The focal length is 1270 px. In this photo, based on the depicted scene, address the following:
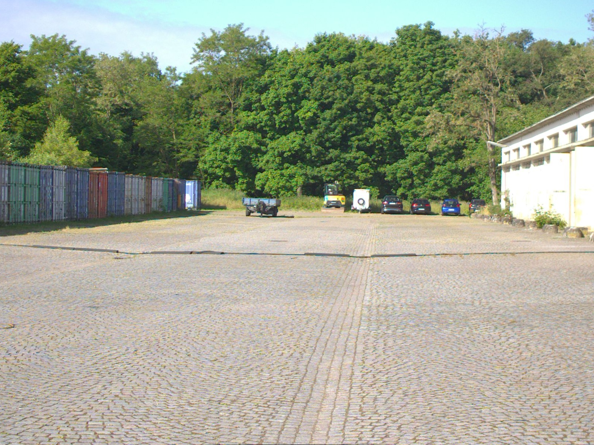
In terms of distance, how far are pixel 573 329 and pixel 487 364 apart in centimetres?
341

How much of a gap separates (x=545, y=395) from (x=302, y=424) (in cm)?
226

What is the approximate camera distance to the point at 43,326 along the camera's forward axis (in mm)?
13781

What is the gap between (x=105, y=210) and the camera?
66.2 m

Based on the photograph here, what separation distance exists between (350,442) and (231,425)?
2.78 feet

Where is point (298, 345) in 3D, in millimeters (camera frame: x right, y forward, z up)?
(16, 12953, -1240)

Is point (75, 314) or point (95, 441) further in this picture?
point (75, 314)

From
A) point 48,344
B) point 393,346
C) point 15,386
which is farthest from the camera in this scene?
point 393,346

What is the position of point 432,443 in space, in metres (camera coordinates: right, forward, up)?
(0.84, 7.95, -1.37)

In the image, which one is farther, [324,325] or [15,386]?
[324,325]

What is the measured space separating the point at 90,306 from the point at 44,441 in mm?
8888

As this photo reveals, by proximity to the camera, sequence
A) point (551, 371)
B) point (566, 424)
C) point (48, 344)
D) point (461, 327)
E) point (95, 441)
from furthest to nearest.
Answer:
point (461, 327), point (48, 344), point (551, 371), point (566, 424), point (95, 441)

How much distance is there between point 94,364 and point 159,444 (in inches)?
123

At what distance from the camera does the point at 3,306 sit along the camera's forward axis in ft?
53.0

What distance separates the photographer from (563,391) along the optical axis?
32.4ft

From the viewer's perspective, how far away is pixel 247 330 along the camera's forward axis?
1409cm

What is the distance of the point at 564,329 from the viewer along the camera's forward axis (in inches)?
571

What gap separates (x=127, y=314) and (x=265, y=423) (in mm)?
6968

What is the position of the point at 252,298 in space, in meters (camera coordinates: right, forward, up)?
(-0.64, 18.45, -1.09)

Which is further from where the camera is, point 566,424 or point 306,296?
point 306,296

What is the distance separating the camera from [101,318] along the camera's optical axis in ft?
48.7

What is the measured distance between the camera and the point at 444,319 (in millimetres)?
16045

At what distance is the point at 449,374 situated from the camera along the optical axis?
35.5ft
